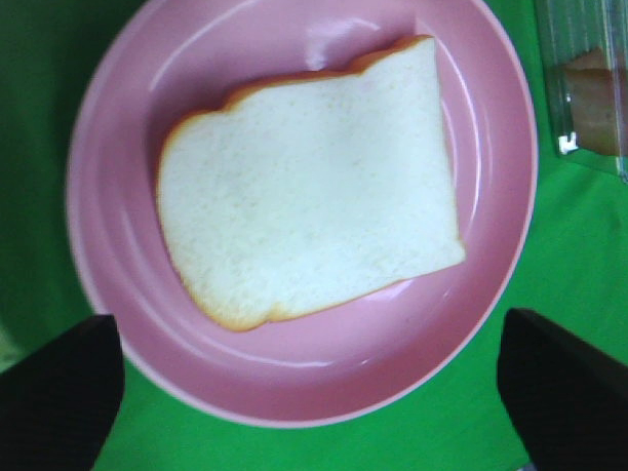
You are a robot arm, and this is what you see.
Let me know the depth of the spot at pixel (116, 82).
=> ~165 millimetres
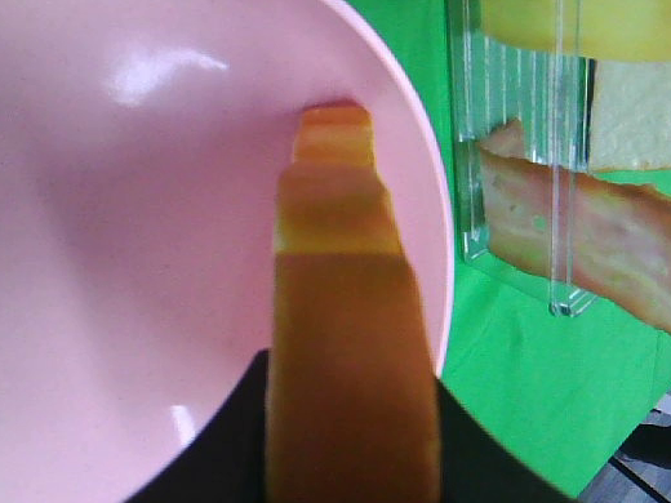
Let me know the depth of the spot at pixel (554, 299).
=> ~232 millimetres
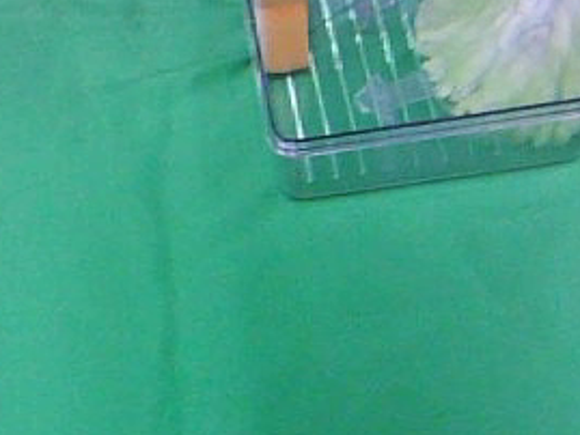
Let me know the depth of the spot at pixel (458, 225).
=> ~435 millimetres
